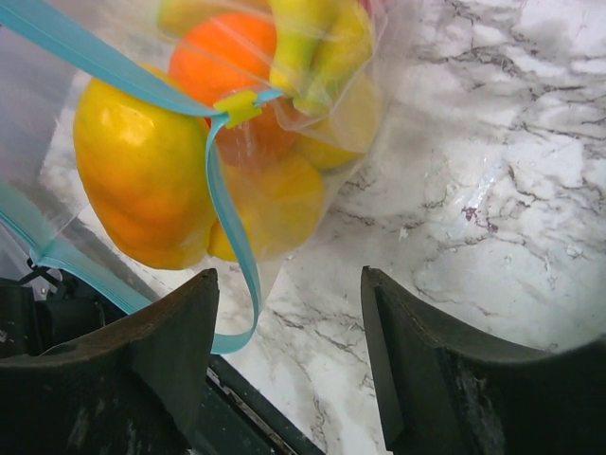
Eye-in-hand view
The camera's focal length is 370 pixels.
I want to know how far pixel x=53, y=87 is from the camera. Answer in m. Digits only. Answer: 0.517
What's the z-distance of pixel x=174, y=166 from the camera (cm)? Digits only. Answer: 13.2
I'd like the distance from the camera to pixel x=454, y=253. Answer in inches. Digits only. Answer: 9.7
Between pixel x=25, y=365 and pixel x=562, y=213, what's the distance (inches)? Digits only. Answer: 10.1
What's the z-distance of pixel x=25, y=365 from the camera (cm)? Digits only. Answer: 5.6
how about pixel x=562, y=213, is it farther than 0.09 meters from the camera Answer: Yes.
